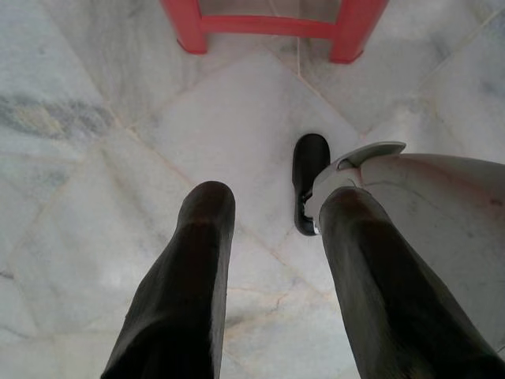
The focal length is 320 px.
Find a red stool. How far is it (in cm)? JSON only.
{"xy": [358, 16], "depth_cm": 42.3}
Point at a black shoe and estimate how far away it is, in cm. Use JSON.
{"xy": [311, 157], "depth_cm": 61.3}
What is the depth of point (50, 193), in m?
0.678
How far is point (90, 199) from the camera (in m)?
0.676
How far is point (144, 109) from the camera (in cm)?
64.0
